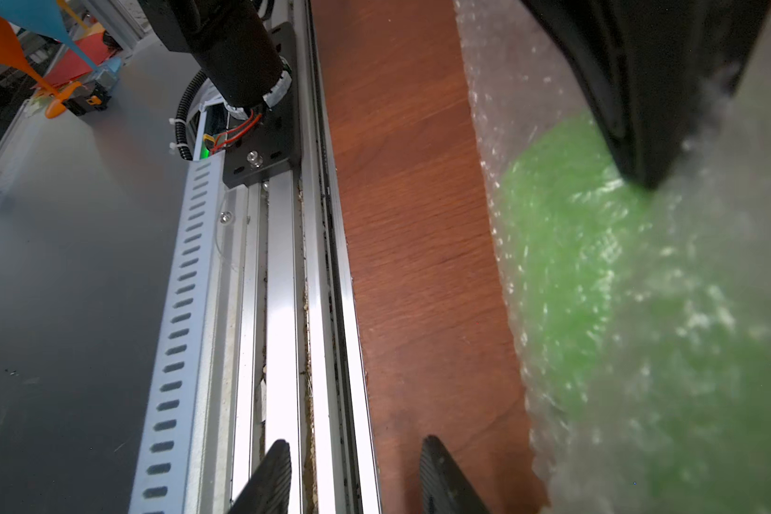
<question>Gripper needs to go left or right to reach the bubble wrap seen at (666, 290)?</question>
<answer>To center on the bubble wrap seen at (666, 290), the arm must translate right.</answer>
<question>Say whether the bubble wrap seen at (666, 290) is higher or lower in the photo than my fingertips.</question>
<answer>The bubble wrap seen at (666, 290) is higher in the photo.</answer>
